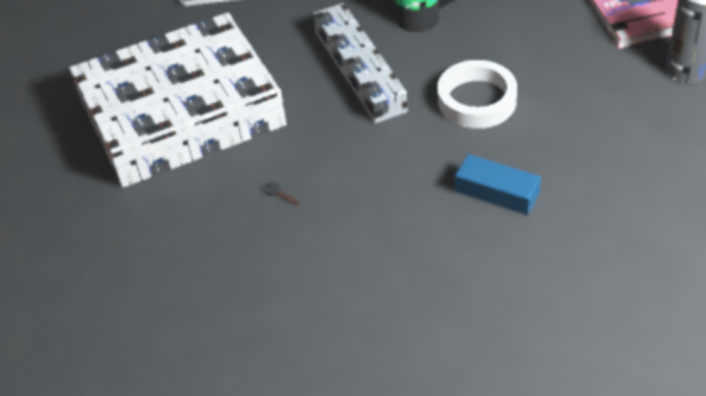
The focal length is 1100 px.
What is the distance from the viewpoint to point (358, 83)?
138.2cm

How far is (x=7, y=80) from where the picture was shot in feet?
4.83

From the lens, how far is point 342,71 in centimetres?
143.2

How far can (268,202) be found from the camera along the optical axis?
4.255ft

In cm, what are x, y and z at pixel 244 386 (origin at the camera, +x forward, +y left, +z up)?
(113.2, 11.0, -19.2)

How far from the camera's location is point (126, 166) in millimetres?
1309

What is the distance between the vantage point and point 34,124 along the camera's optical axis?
141.3cm

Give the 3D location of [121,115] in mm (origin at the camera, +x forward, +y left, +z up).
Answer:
(1324, 274, 97)

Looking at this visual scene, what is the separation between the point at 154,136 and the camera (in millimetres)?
1298

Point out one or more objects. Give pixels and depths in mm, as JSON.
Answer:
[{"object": "box", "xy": [178, 99], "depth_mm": 1337}, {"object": "can", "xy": [694, 27], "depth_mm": 1310}]

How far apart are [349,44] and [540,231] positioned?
366mm

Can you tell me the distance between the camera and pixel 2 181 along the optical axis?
135.0cm
